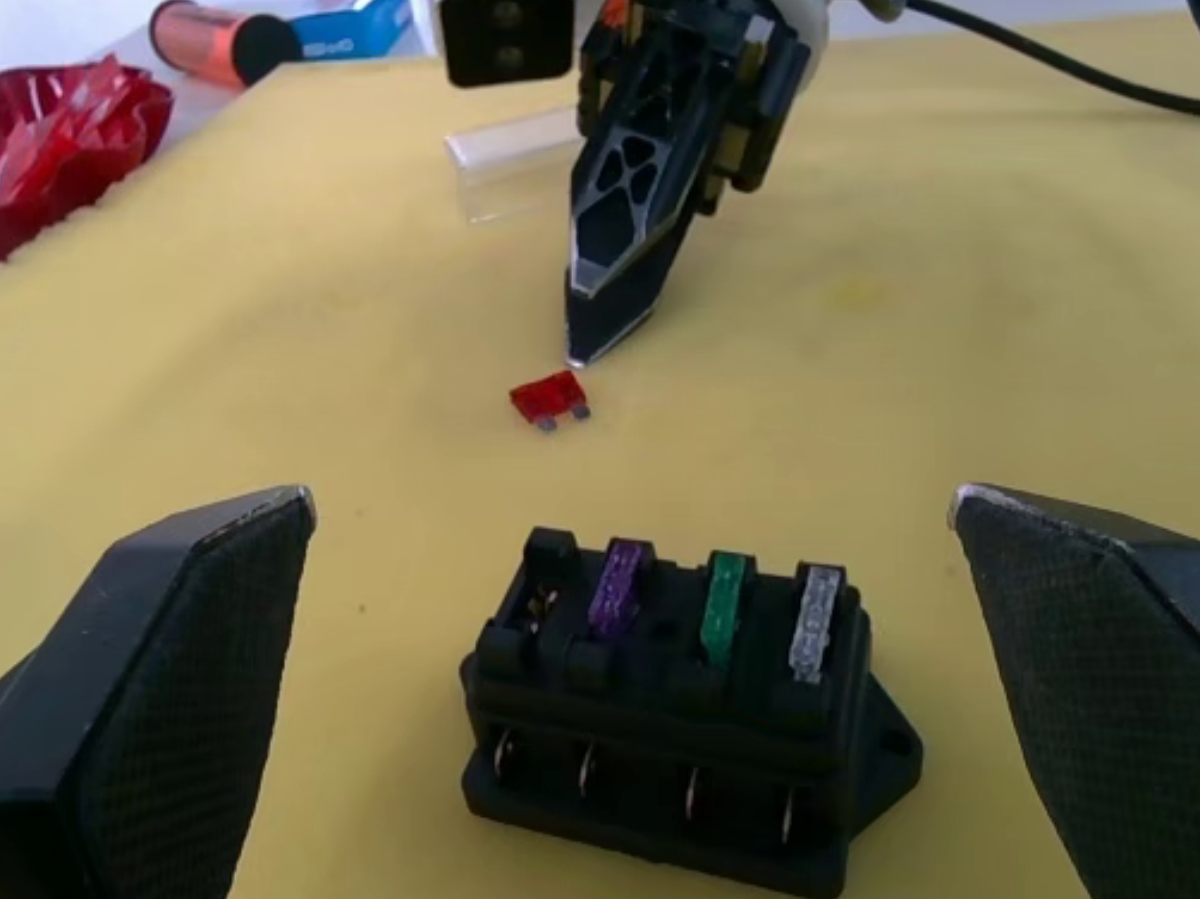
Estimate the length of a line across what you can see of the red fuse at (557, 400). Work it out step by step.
True size ~ 1.8 cm
Endpoints: (520, 413), (581, 392)
Apparent size = sqrt((581 - 520)**2 + (413 - 392)**2) = 65 px
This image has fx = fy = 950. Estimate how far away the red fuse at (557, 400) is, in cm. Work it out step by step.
Distance = focal length * true size / apparent size = 950 * 1.8 / 65 = 26.3 cm
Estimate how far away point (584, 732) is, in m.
0.157
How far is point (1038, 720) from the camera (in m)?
0.086
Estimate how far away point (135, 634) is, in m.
0.067
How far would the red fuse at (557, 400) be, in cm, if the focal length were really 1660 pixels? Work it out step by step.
Distance = focal length * true size / apparent size = 1660 * 1.8 / 65 = 46.0 cm
